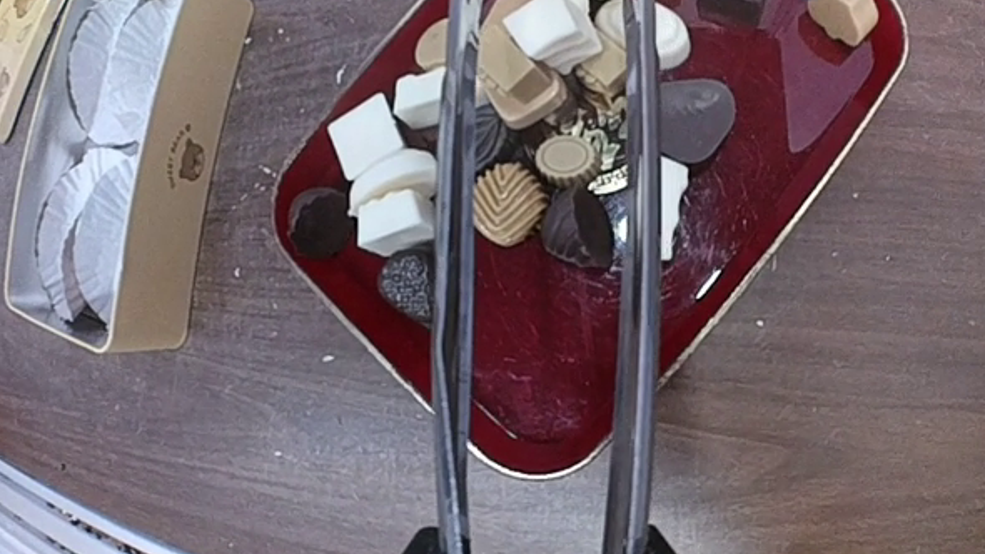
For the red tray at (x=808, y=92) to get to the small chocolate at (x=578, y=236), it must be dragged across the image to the left.
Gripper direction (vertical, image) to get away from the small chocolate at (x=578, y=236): down.
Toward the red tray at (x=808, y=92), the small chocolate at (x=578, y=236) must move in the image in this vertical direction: up.
